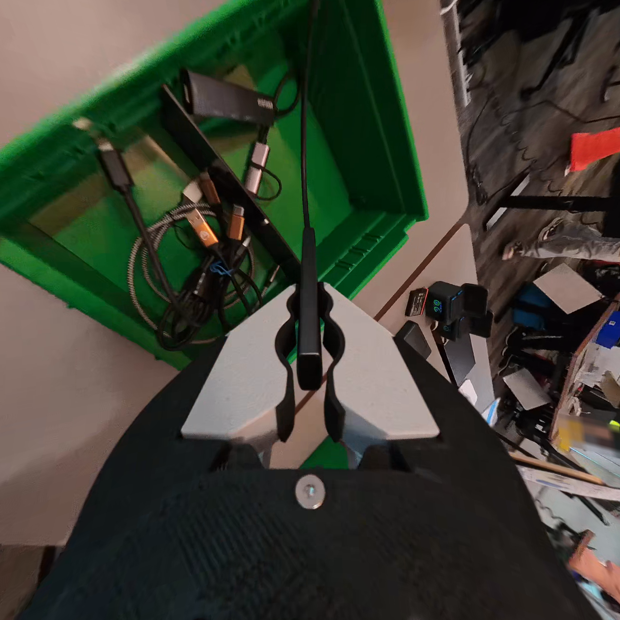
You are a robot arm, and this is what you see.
Give me the range from the camera to the spot at (266, 182). -> 276 mm
Please compute the straight-line distance between the spot at (270, 601) and the spot at (570, 183). -> 3710 mm
Tell me how far into the scene the spot at (175, 123) sits, measured from the camera. -> 185 mm
the spot at (176, 384) further than 47 mm from cam
True or false? -> true
Give me the depth of the spot at (217, 329). -> 297 mm
